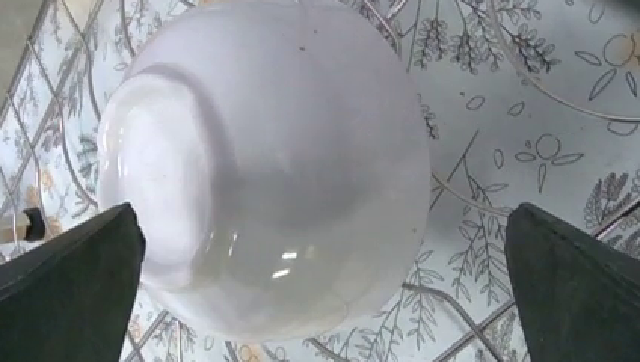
Check whether the distance from the camera to the point at (260, 338) is below 27 centimeters.
(1) No
(2) Yes
Answer: (2)
Which has the lower depth value, the point at (592, 50) or the point at (6, 21)?
(1) the point at (592, 50)
(2) the point at (6, 21)
Answer: (1)
Distance of the point at (169, 9) from the lens?
(1) 33.0 centimeters
(2) 9.3 centimeters
(3) 17.5 centimeters
(4) 4.9 centimeters
Answer: (1)
